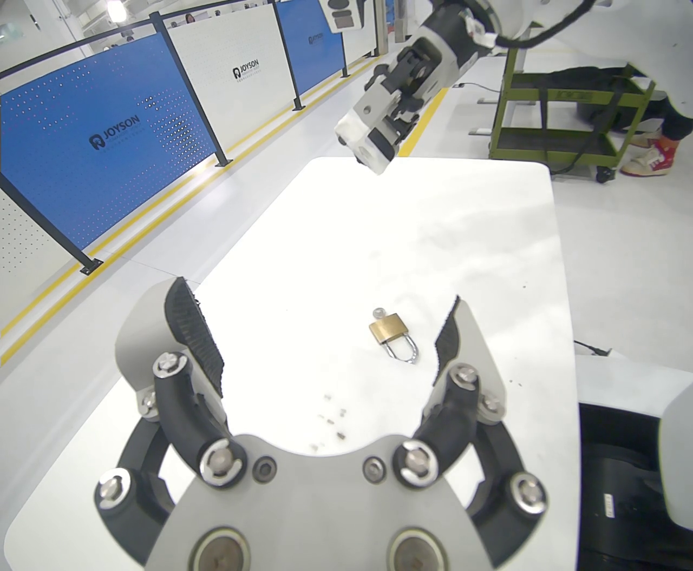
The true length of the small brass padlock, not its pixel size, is 3.7 in.
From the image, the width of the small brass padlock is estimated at 1.6 in.
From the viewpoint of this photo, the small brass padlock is 14.2 in away.
